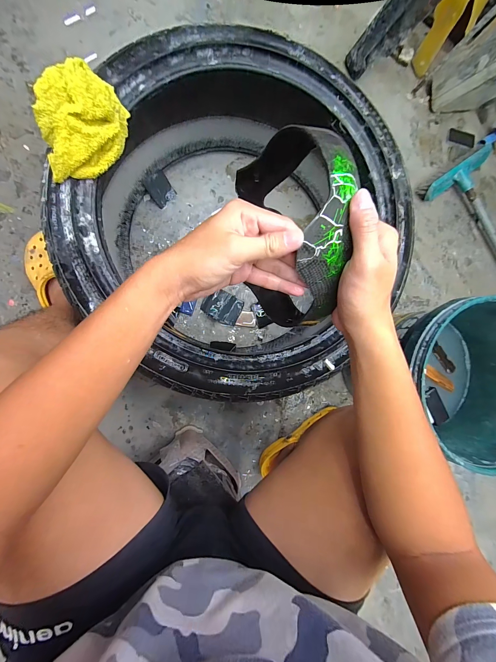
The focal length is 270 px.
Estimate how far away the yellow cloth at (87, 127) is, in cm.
39.7
